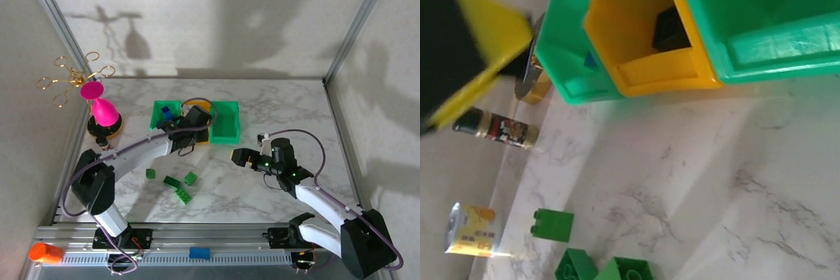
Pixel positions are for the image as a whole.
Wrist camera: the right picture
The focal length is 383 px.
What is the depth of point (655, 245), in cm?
30.1
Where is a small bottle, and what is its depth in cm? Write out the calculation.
Location: (495, 126)
Edge pixels: (492, 139), (498, 115)
Apparent size = sqrt((498 - 492)^2 + (139 - 115)^2) = 25 px
Physical size: about 3.5 cm
Distance from the camera = focal length * physical size / apparent size = 383 * 3.5 / 25 = 53.6 cm
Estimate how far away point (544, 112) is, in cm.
56.4
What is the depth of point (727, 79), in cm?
23.5
